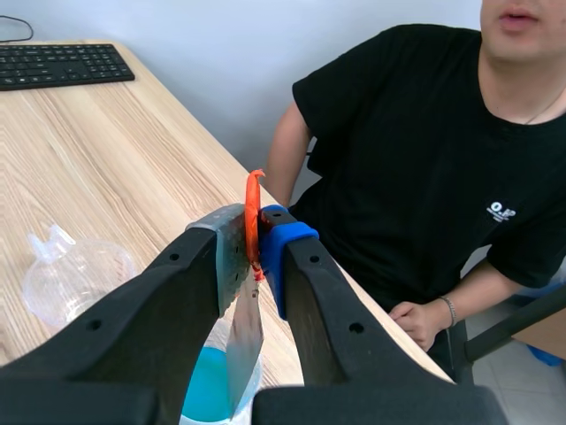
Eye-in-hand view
- How far away does the blue liquid cup near (209, 390) sit from the point where this was shot (centimeters)?
= 35.4
- What depth would a depth sensor at the camera report for the orange clip near (255, 221) (centimeters)?
= 12.2
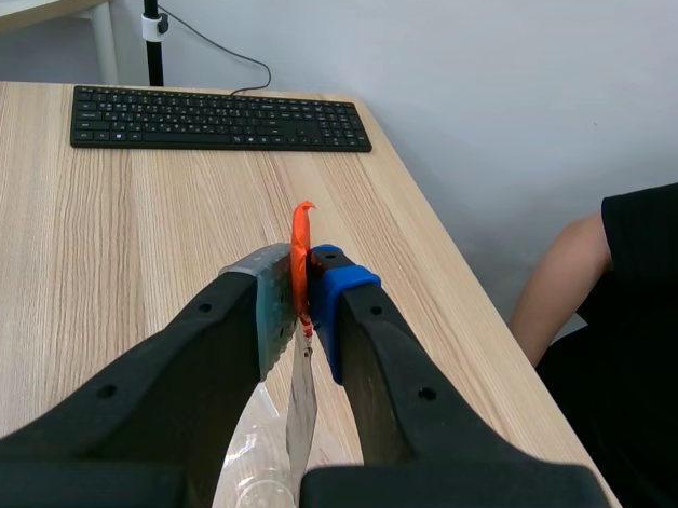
- How far away does the surface at (587, 251) sit from the point where this was shot (centimeters)?
= 59.0
- What depth would a depth sensor at the camera report for the surface at (530, 283) (centimeters)?
= 64.2
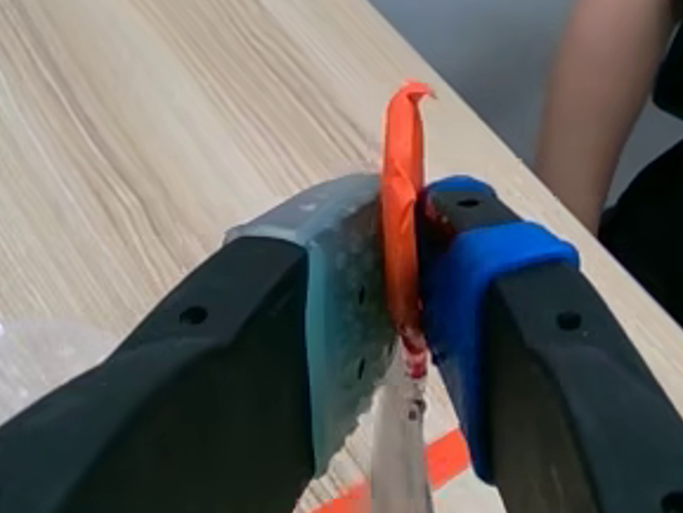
- How far away does the surface at (74, 419) sit from the point where this was shot (centimeters)?
= 7.6
- What depth would a depth sensor at the camera report for the surface at (116, 206) (centimeters)?
= 52.1
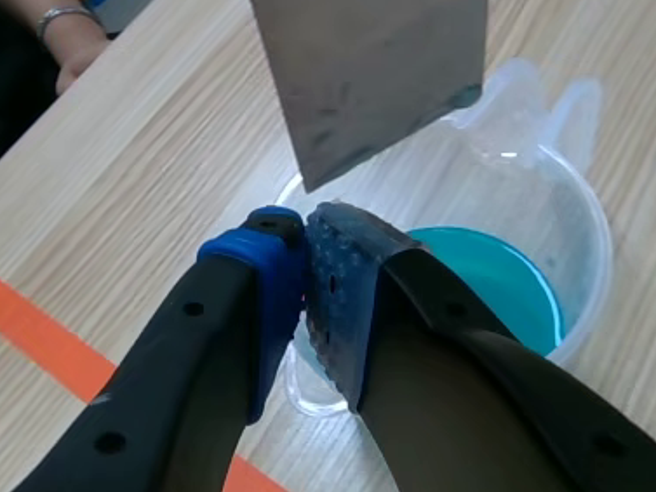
- How far away does the surface at (209, 458) sit from the point where this was shot (centimeters)?
= 8.6
- What depth would a depth sensor at the camera report for the surface at (402, 352) (centimeters)?
= 9.8
